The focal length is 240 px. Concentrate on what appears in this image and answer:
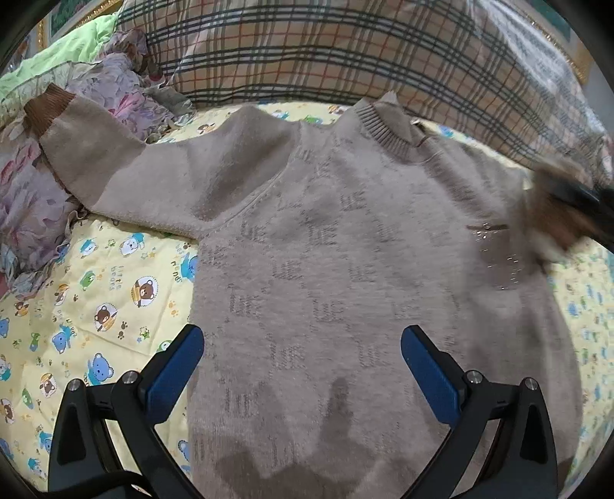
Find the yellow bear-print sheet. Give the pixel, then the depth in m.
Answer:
[115, 292], 0.179 m

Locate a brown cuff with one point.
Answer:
(48, 109)

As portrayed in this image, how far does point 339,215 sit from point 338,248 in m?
0.036

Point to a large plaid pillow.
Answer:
(345, 50)

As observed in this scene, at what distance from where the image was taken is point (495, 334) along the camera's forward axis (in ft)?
0.541

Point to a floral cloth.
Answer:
(27, 207)

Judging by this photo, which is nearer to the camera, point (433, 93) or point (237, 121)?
point (237, 121)

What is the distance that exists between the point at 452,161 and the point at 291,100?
268mm

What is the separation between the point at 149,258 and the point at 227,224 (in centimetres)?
8.9

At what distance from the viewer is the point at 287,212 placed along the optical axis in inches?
8.76

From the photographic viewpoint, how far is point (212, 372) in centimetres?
14.1

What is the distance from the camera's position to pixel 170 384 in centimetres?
7.0

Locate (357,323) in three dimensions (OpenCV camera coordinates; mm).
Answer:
(43, 49, 174)

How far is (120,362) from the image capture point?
14.4 centimetres

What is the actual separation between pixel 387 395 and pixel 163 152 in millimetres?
373

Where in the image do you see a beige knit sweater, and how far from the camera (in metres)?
(345, 261), 0.201 metres

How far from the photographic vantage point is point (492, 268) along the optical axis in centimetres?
20.5

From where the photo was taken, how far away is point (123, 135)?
24.4 centimetres

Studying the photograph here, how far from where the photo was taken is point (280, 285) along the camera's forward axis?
0.186 metres

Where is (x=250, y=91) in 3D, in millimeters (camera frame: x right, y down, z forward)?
(-88, -286, 325)

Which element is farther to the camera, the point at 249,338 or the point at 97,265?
the point at 97,265

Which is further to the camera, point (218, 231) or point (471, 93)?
point (471, 93)
